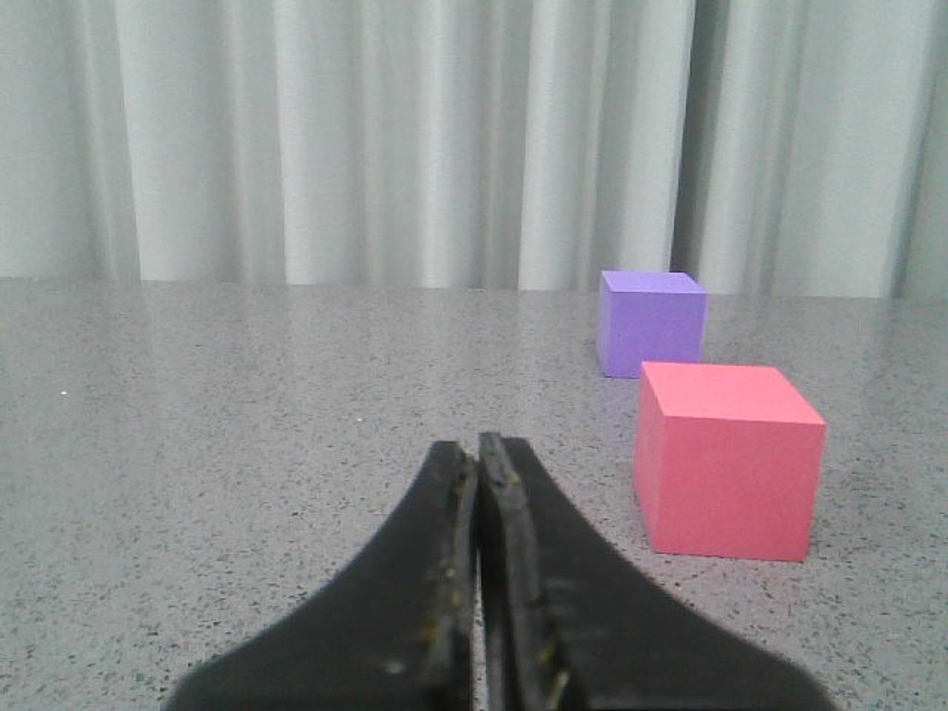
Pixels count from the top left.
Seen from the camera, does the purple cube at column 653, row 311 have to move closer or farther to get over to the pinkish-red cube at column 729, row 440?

Closer

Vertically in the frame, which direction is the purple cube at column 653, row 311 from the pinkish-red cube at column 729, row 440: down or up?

Up

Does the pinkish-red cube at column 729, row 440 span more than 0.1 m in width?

No

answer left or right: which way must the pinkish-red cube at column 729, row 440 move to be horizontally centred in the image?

Left

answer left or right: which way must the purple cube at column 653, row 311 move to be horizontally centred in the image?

Left

